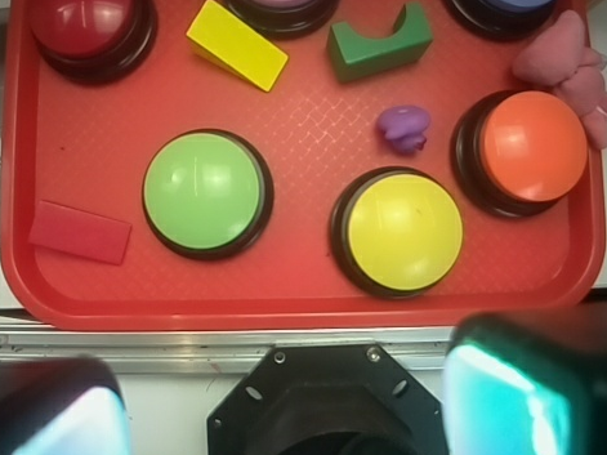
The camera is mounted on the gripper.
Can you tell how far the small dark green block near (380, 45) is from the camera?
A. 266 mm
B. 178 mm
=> A.
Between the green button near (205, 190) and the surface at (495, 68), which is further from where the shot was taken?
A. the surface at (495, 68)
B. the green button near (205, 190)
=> A.
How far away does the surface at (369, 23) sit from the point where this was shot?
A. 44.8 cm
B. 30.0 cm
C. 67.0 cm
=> B.
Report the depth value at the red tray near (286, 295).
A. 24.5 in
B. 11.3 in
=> B.
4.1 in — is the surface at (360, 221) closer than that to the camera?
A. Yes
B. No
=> B.
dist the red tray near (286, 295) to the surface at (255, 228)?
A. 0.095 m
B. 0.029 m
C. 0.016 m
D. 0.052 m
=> D.
